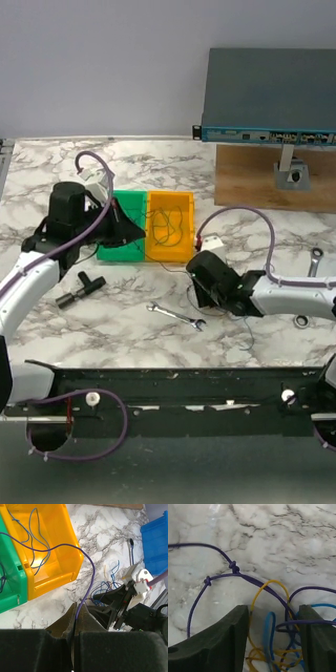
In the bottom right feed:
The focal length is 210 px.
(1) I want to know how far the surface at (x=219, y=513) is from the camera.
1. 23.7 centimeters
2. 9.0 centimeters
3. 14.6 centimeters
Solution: 3.
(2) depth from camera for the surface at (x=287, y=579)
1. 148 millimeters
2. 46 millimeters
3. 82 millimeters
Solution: 1.
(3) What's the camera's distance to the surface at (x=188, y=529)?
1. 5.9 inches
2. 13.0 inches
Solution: 1.
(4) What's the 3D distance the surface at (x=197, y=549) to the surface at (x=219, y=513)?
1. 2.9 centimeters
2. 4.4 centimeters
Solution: 1.
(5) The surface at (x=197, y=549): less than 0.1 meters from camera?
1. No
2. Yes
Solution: 1.
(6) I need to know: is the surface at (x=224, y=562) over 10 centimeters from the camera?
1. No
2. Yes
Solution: 2.
